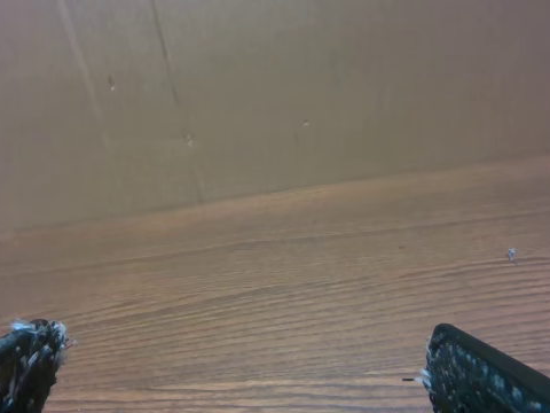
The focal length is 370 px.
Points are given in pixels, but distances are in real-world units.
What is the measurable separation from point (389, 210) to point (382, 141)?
0.138 meters

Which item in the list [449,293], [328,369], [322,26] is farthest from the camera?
[322,26]

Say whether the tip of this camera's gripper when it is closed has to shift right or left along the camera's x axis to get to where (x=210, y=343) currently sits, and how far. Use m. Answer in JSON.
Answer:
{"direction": "left", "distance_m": 0.055}

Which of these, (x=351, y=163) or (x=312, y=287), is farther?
(x=351, y=163)

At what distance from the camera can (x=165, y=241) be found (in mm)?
546

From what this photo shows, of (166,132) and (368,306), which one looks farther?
(166,132)

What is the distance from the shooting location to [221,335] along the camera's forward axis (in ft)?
1.166

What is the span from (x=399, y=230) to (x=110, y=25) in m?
0.501

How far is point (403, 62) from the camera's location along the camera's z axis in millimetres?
552

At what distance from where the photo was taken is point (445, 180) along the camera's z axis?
56.8 centimetres

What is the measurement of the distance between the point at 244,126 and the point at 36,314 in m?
0.391

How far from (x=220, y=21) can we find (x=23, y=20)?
0.302 meters

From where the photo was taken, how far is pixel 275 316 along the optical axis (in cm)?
36.9

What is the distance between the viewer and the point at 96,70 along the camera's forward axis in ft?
1.842

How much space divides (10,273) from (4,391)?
584 millimetres

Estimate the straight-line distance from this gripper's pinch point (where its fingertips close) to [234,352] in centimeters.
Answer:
26.0

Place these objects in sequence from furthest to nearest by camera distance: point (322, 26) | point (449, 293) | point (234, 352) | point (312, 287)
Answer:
point (322, 26) > point (312, 287) > point (449, 293) > point (234, 352)

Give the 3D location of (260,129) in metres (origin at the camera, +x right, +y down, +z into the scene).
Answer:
(-0.024, -0.124, 0.597)

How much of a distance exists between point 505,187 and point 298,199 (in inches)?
11.23

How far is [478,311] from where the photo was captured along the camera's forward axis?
0.334 metres

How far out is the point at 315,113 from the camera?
58.5 centimetres

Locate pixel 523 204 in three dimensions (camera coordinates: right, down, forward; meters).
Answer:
(0.304, -0.002, 0.476)

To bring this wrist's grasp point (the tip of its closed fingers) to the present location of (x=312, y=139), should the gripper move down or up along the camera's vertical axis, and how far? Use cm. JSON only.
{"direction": "up", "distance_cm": 14.2}

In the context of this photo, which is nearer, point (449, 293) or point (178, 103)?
point (449, 293)

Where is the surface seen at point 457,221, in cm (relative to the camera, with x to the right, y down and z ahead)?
(22.0, 1.9, 46.5)

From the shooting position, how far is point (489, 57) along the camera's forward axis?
0.549 m

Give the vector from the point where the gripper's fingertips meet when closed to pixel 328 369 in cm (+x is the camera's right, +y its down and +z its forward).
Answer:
(4.9, 9.8, 20.9)
